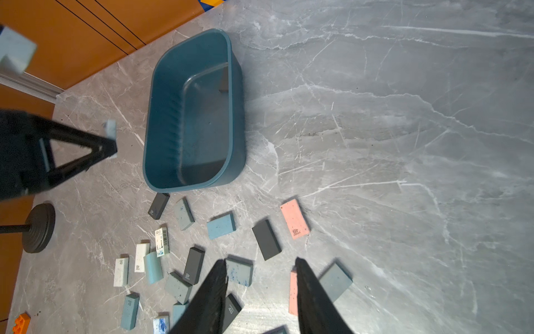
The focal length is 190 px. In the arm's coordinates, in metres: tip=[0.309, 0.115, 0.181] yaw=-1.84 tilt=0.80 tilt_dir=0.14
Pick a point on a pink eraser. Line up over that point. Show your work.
Pink eraser: pixel (295, 218)
Spot straight below the gripper: (310, 237)
Error right in the picture: about -0.016 m
Error up in the picture: about 0.021 m
Picture right, in the arm's axes = (cos(yaw), sin(yaw)) = (cos(-1.84), sin(-1.84)) = (-0.266, -0.964)
Picture up, in the arm's axes = (-sin(yaw), cos(yaw)) = (0.964, -0.266)
Move = error right * picture right + error up * picture up = -0.016 * (-0.266, -0.964) + 0.021 * (0.964, -0.266) = (0.025, 0.010) m
Goal = tip + move = (0.309, 0.115) + (0.025, 0.010) = (0.334, 0.125) m
Distance to move = sqrt(0.025^2 + 0.010^2) = 0.027 m
Lined up before the move (within 0.02 m)? 0.027 >= 0.02, so no
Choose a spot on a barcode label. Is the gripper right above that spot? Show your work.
Barcode label: pixel (162, 241)
Spot straight below the gripper: (310, 237)
Error right in the picture: about -0.248 m
Error up in the picture: about -0.018 m
Picture right, in the arm's axes = (cos(yaw), sin(yaw)) = (cos(-1.84), sin(-1.84)) = (-0.266, -0.964)
Picture up, in the arm's axes = (-sin(yaw), cos(yaw)) = (0.964, -0.266)
Move = error right * picture right + error up * picture up = -0.248 * (-0.266, -0.964) + (-0.018) * (0.964, -0.266) = (0.049, 0.244) m
Goal = tip + move = (0.309, 0.115) + (0.049, 0.244) = (0.358, 0.359) m
Distance to move = sqrt(0.049^2 + 0.244^2) = 0.249 m
Lined up (within 0.02 m)? 0.249 >= 0.02, so no
